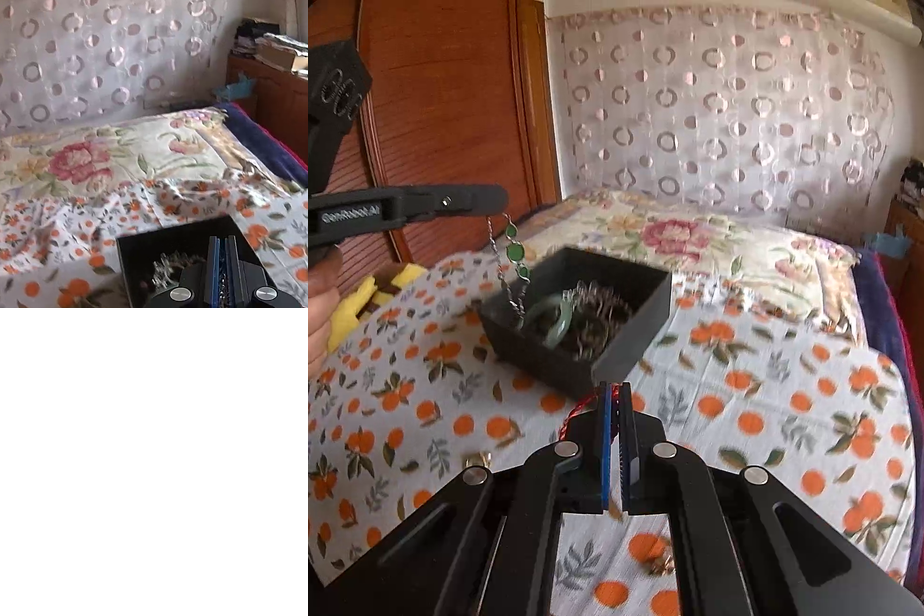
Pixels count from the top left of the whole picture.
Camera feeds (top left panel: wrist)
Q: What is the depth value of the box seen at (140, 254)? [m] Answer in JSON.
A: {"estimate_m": 0.257}
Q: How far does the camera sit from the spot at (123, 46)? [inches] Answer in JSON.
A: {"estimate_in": 70.9}
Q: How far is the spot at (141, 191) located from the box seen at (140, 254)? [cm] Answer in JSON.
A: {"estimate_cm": 55.6}
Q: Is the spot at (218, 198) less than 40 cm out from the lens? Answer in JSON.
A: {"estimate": false}
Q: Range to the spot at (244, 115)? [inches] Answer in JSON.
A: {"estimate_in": 50.4}
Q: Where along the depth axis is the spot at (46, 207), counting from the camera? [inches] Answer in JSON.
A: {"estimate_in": 30.7}
